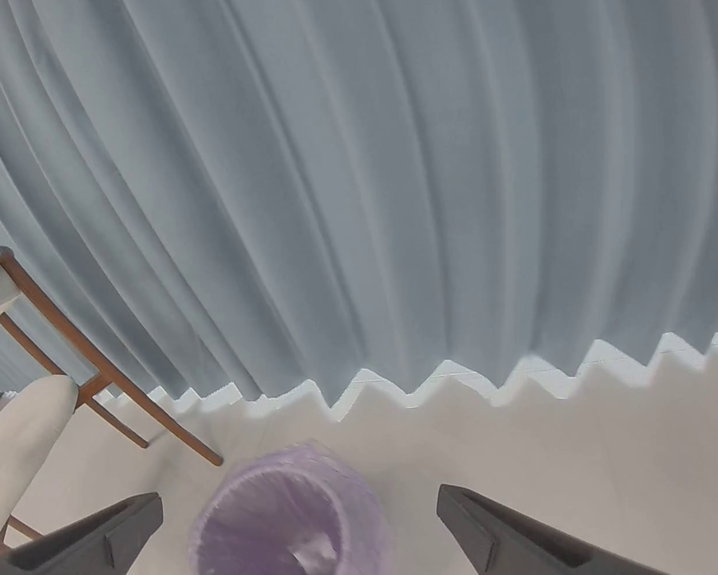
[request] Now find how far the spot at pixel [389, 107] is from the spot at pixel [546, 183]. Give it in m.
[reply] 0.26 meters
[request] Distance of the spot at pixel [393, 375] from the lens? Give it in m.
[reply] 0.70 meters
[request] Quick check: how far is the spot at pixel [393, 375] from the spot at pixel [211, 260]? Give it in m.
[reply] 0.48 meters
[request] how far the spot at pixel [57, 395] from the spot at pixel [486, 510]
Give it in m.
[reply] 0.63 meters
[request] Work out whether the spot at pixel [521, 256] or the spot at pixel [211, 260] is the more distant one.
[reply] the spot at pixel [211, 260]
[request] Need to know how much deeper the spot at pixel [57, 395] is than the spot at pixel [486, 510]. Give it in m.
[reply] 0.27 meters
